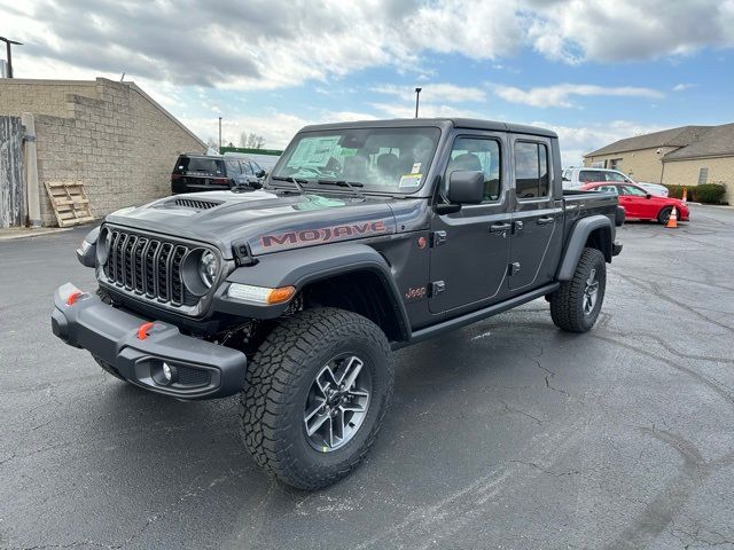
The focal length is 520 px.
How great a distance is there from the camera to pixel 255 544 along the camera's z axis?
232 centimetres

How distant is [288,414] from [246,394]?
0.23m

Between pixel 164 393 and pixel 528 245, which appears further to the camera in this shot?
pixel 528 245

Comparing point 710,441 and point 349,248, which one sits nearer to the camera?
point 349,248

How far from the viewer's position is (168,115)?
1817cm

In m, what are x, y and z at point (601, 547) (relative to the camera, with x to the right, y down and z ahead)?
(1.06, 1.23, 2.36)

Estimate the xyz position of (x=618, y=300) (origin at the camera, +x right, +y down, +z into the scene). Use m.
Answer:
(3.38, 0.35, 7.05)

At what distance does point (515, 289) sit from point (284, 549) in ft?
9.20

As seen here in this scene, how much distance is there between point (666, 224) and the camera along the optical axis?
17.5 metres

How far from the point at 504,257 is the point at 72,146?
1223 centimetres

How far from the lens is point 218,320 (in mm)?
2574

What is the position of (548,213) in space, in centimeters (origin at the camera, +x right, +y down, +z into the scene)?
(157, -53, 454)

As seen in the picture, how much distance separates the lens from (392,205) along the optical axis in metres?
3.17

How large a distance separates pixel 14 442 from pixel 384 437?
7.15ft

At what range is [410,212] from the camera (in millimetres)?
3205

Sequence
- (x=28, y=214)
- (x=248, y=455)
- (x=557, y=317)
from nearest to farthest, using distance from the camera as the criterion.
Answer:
(x=248, y=455)
(x=557, y=317)
(x=28, y=214)

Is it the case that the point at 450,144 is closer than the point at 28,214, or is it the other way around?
the point at 450,144

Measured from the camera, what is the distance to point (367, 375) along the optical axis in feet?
9.57

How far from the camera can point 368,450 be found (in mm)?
2973

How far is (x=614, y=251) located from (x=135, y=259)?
16.2ft

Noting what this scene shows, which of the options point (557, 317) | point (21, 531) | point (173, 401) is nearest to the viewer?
point (21, 531)

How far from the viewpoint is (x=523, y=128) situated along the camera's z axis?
4.34 meters

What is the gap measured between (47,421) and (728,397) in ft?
15.9
